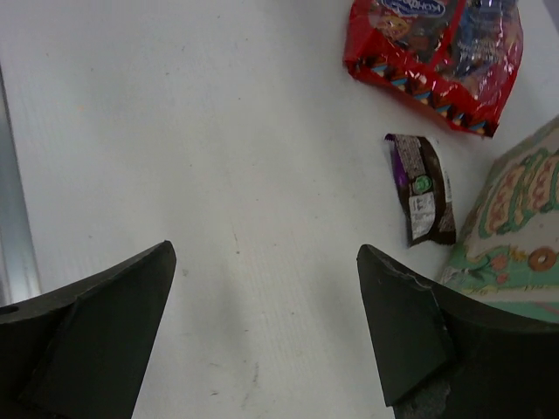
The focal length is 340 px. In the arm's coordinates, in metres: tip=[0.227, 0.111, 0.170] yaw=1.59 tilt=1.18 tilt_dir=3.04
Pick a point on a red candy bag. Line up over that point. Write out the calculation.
Red candy bag: pixel (437, 52)
Where the gripper would land: (219, 280)
Gap right in the picture ≈ 0.207 m
Gap up in the picture ≈ 0.238 m
Picture right, in the arm's axes = (cos(yaw), sin(yaw)) = (cos(1.59), sin(1.59)) = (-0.019, 1.000)
Picture up, in the arm's axes = (-sin(yaw), cos(yaw)) = (-1.000, -0.019)
Move = gap right · picture right + gap up · picture up = 0.207 · (-0.019, 1.000) + 0.238 · (-1.000, -0.019) = (-0.242, 0.202) m
Target = tip + move = (0.227, 0.111) + (-0.242, 0.202) = (-0.015, 0.313) m
Length of the move = √((-0.242)² + 0.202²) = 0.315 m
Already lined up (within 0.02 m)? 0.315 ≥ 0.02, so no
